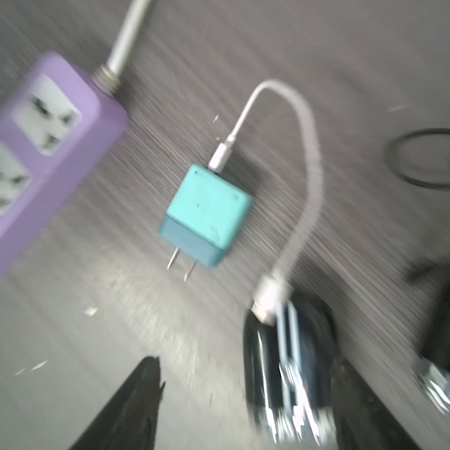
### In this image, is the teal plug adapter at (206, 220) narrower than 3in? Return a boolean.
true

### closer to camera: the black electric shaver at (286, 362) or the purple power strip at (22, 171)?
the black electric shaver

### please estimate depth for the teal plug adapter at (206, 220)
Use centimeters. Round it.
approximately 16cm

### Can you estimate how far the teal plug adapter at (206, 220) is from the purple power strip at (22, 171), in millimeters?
approximately 122mm

